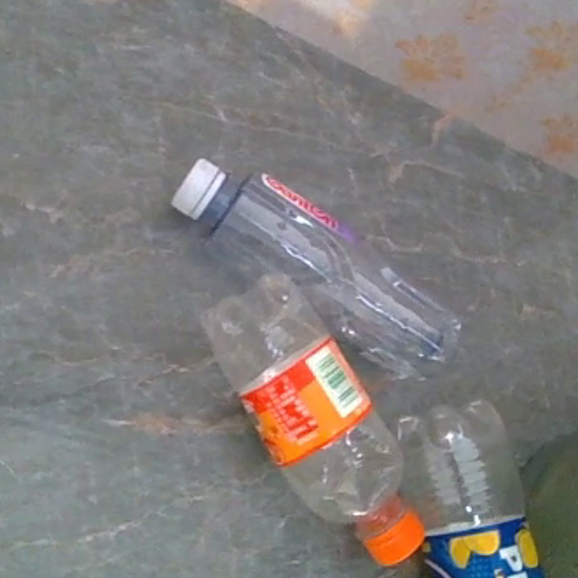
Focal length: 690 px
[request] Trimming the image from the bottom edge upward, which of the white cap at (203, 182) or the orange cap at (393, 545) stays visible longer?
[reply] the white cap
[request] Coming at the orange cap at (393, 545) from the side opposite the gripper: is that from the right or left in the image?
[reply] right
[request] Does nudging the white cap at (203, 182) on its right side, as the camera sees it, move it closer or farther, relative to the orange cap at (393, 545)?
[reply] farther
